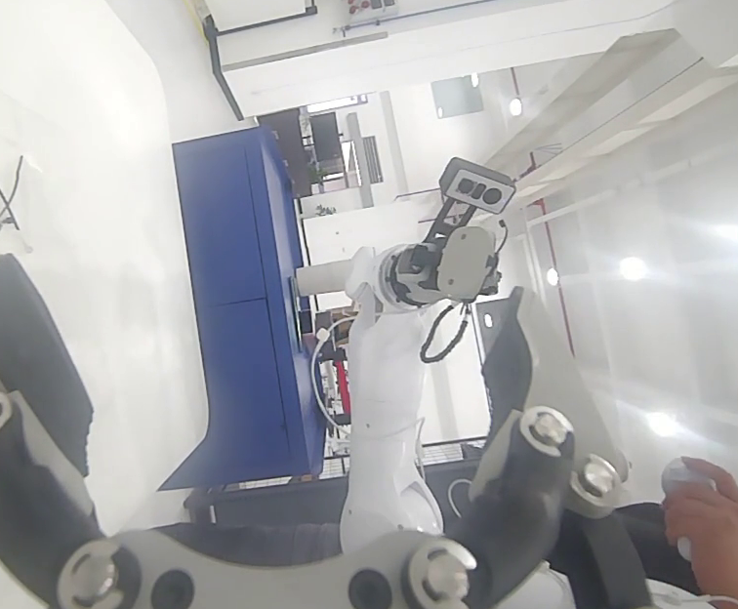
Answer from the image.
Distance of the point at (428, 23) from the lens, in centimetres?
about 426.5 cm
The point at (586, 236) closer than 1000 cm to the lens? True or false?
true
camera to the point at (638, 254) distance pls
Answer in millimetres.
about 5755 mm
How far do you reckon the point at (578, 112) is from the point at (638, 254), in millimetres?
about 1960 mm
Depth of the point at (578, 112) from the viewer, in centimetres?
about 624.5 cm
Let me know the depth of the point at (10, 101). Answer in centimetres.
about 30.3 cm
